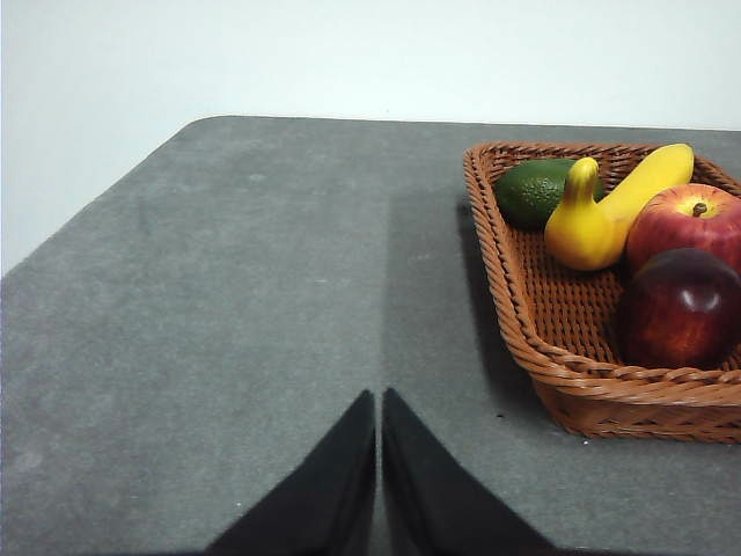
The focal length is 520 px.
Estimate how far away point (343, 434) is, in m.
0.098
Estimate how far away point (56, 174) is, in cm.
75.0
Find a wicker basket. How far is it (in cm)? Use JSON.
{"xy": [554, 309], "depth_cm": 33.5}
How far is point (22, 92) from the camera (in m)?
0.689
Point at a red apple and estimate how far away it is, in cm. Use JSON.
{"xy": [690, 214], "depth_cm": 31.7}
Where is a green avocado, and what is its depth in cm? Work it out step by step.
Position in the image: (528, 190)
Opposite edges: (514, 226), (540, 159)
Apparent size = √((540 - 514)² + (226 - 159)²) = 72 px
Real size ≈ 5.6 cm
Distance from the camera = focal length · real size / apparent size = 520 · 5.6 / 72 = 40.4 cm
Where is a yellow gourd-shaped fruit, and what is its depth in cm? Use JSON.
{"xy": [585, 231], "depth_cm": 31.9}
